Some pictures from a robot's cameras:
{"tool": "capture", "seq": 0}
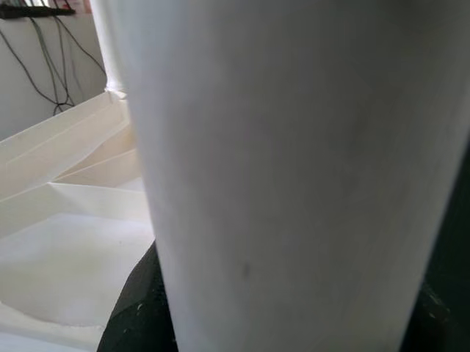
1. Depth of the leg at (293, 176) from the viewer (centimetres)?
4.6 cm.
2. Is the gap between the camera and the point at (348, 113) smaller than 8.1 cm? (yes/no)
Yes.
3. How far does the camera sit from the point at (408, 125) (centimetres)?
4.8 cm.
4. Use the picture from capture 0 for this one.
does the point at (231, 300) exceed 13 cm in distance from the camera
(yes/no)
No.
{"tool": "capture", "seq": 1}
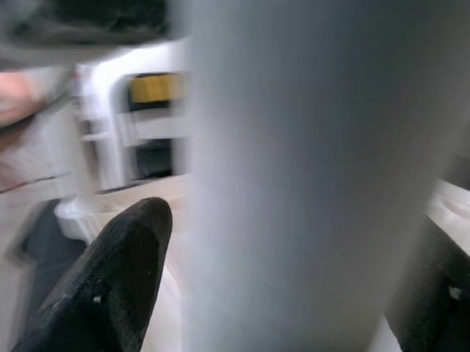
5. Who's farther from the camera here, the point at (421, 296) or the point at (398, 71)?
The point at (421, 296).
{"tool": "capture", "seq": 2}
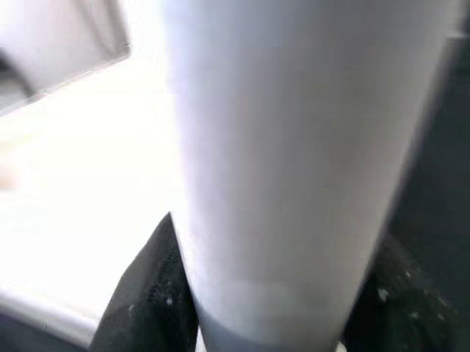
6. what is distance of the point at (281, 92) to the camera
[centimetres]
4.1 cm.
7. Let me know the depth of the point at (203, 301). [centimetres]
6.1 cm.
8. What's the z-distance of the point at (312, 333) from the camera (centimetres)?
5.9 cm.
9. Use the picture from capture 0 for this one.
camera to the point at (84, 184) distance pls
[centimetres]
31.0 cm.
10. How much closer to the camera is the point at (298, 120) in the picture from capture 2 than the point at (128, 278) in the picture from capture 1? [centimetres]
2.3 cm.
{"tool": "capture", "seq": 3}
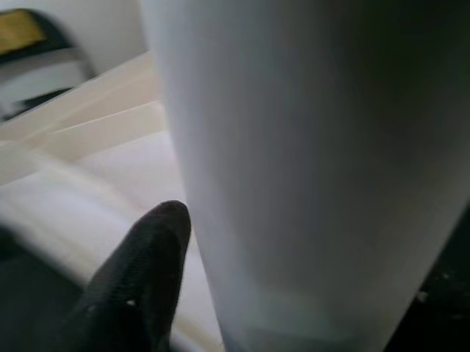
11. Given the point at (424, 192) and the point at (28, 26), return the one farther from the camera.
The point at (28, 26).
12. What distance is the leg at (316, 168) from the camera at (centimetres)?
5.3 cm.
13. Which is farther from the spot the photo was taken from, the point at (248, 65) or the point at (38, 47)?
The point at (38, 47).
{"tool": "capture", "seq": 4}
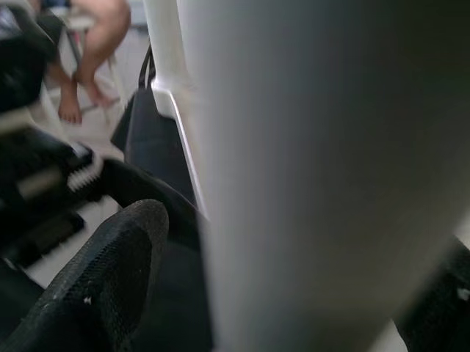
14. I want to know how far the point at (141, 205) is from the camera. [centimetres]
10.5 cm.
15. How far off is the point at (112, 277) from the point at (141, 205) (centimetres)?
4.5 cm.
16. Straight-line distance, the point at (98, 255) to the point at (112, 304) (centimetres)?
1.5 cm.
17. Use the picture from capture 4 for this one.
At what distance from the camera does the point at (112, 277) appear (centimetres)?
6.2 cm.
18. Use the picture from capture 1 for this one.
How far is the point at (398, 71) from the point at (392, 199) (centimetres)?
2.1 cm.
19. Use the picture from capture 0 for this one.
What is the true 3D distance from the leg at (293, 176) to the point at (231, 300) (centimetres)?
2.8 cm.
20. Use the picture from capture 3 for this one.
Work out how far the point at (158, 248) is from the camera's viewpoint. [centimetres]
6.9 cm.
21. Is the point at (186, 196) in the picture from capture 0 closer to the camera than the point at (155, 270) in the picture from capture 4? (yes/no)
Yes.
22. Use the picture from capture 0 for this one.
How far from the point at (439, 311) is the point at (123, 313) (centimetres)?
6.5 cm.
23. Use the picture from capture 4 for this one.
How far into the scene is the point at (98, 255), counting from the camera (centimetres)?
7.0 cm.
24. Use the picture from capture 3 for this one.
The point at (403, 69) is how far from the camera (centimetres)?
4.3 cm.
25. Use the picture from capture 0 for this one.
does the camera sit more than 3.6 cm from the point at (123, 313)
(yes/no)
Yes.
